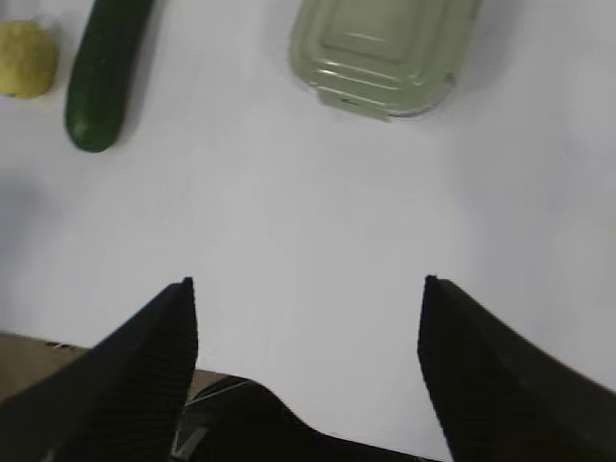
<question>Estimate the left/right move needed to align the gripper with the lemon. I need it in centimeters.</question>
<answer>left 22.8 centimetres</answer>
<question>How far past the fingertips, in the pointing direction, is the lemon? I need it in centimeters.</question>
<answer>33.2 centimetres</answer>
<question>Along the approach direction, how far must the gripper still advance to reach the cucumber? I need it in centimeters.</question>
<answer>28.7 centimetres</answer>
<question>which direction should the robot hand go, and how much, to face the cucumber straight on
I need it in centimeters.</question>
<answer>left 15.6 centimetres, up 1.1 centimetres</answer>
